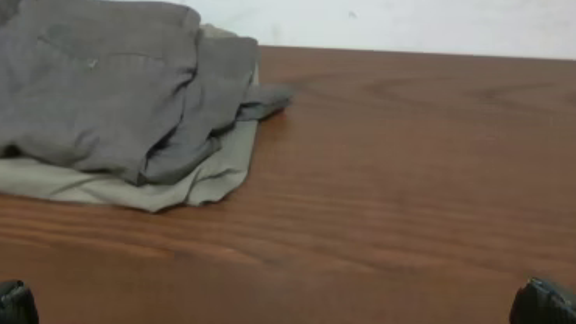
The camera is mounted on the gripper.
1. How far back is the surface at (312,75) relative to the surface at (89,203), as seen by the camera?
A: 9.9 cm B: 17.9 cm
B
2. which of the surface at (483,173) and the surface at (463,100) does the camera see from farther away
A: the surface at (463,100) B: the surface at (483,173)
A
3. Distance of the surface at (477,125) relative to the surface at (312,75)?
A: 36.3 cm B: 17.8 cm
B
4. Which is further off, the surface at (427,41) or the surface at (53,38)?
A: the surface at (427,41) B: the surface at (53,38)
A
